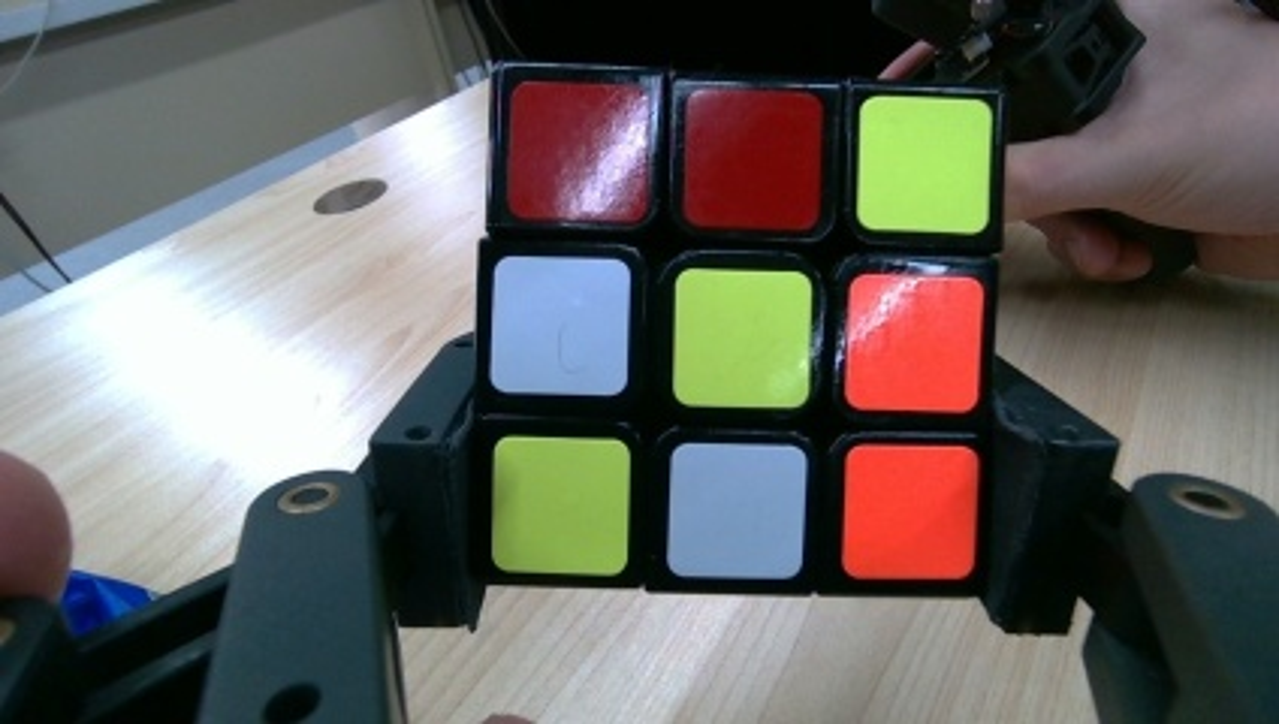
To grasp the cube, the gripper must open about 62mm.
